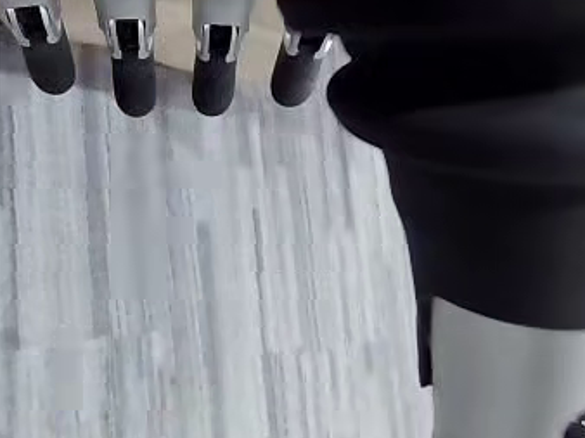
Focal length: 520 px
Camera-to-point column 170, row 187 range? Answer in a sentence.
I'd estimate 74.2 centimeters.
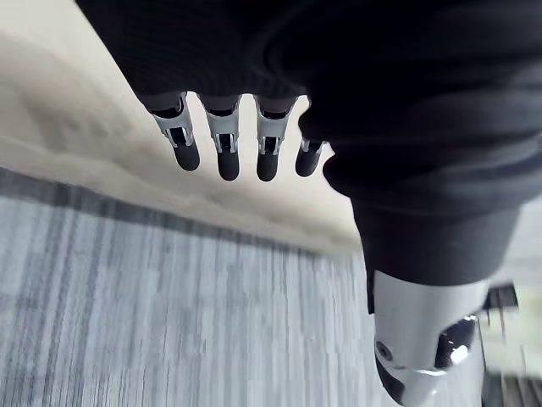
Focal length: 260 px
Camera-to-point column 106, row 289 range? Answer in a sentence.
I'd estimate 55.7 centimeters.
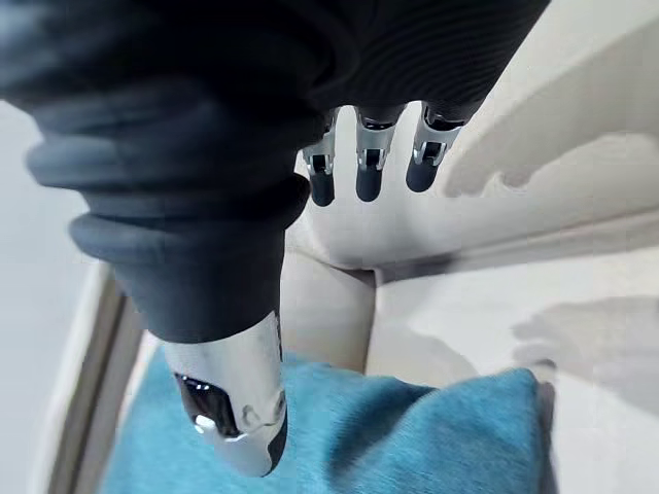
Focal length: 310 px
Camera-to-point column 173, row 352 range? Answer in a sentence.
I'd estimate 7.0 centimeters.
